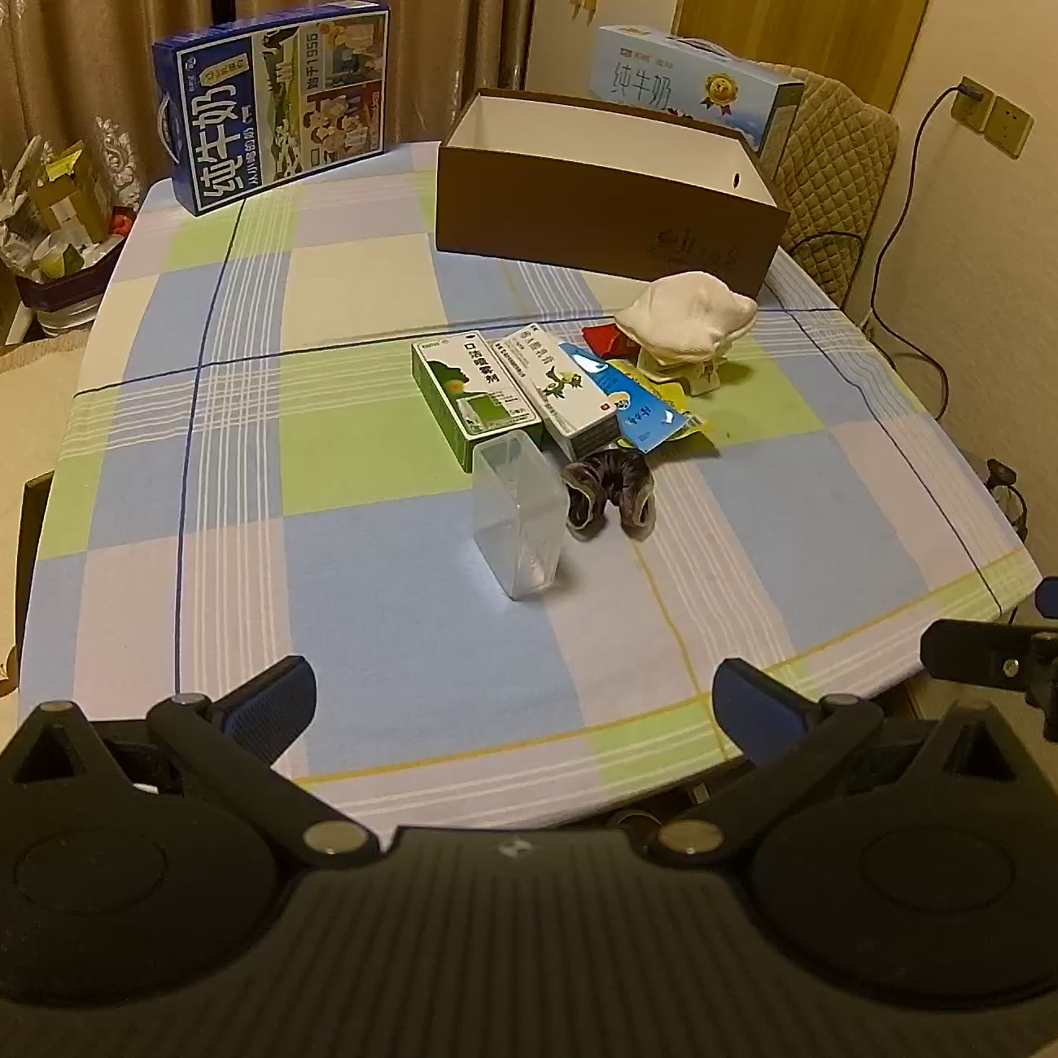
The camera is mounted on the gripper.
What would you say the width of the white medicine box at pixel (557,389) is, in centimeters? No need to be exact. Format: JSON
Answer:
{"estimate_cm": 4}
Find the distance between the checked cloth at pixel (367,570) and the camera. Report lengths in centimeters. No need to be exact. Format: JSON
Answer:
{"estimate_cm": 36}
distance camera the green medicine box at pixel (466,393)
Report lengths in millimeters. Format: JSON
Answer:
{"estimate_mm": 419}
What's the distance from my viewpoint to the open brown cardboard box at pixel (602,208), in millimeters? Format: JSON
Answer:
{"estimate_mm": 523}
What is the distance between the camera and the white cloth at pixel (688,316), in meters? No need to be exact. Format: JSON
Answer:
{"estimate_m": 0.46}
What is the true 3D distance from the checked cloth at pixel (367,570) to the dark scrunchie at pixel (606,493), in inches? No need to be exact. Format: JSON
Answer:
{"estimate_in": 6}
